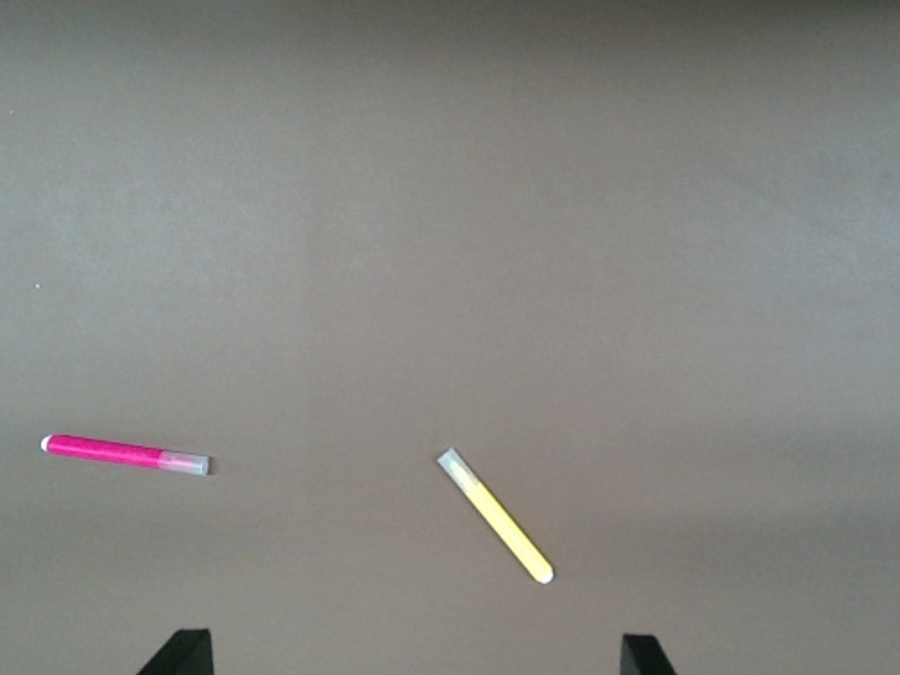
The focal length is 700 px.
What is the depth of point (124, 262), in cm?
54.3
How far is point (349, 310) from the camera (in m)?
0.543
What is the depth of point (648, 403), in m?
0.545
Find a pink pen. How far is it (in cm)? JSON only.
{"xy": [58, 444], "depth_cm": 56.0}
